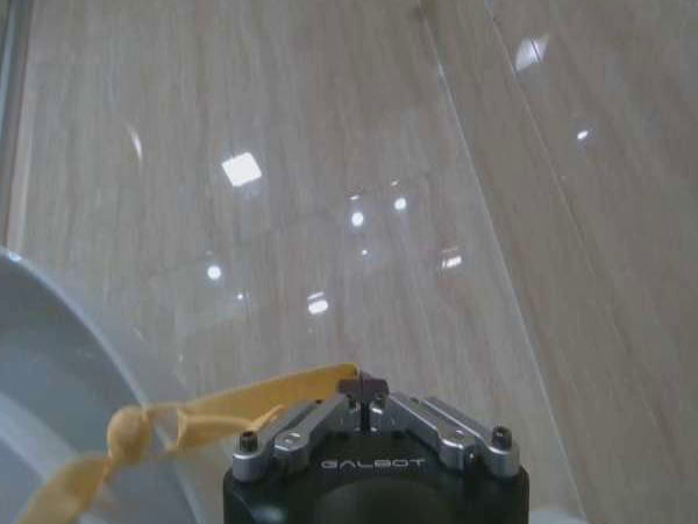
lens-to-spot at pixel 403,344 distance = 26 inches.
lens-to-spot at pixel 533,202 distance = 20 inches.
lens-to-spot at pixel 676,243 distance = 11 inches.
